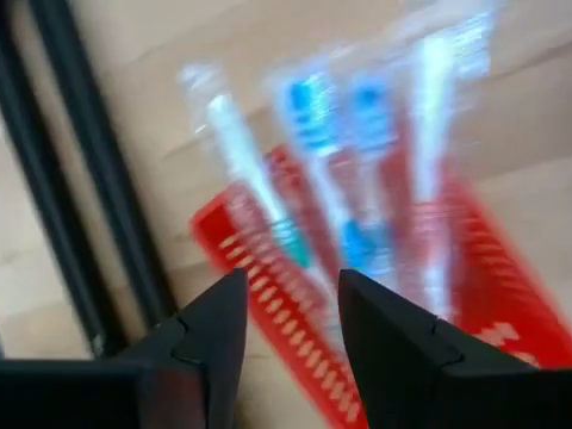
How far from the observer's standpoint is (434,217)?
0.156 meters

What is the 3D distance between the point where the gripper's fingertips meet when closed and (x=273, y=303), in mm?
83

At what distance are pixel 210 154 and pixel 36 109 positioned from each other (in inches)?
5.32

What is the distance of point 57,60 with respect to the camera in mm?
236

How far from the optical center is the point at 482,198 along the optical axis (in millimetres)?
209

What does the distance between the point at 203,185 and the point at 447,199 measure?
148mm

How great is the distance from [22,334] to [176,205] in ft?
0.635

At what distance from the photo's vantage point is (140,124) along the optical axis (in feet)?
0.817

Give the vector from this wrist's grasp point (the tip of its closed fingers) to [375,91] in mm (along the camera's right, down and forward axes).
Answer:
(30, -64, 30)

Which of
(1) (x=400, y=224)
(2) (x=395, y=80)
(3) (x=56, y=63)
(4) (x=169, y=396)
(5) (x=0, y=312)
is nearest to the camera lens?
(4) (x=169, y=396)

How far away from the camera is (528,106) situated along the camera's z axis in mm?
197

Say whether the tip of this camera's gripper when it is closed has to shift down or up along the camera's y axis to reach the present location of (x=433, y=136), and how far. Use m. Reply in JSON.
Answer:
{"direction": "up", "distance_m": 0.048}

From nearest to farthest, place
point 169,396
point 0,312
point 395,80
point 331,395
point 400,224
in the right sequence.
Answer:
point 169,396 < point 395,80 < point 400,224 < point 331,395 < point 0,312

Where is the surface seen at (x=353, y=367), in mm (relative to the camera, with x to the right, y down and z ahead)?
(16, 37, 94)

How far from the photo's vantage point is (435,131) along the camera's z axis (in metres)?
0.143

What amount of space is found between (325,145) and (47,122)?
22.2 centimetres

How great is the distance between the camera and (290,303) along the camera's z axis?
0.618 ft

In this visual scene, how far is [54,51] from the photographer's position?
9.27 inches

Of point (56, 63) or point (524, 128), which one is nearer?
point (524, 128)

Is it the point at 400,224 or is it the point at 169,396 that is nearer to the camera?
the point at 169,396

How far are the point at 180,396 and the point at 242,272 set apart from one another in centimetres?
5.6

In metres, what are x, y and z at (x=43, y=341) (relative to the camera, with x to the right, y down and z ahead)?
(-0.201, 0.105, 0.302)

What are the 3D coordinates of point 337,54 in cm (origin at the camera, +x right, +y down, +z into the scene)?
(2.8, -8.7, 21.3)

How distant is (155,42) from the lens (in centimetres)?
23.6

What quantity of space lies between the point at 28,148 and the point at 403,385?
28.4cm

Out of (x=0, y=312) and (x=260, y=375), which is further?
(x=0, y=312)

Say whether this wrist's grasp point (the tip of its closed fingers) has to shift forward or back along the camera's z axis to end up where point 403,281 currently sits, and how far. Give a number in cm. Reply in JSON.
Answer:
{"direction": "forward", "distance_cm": 5.9}
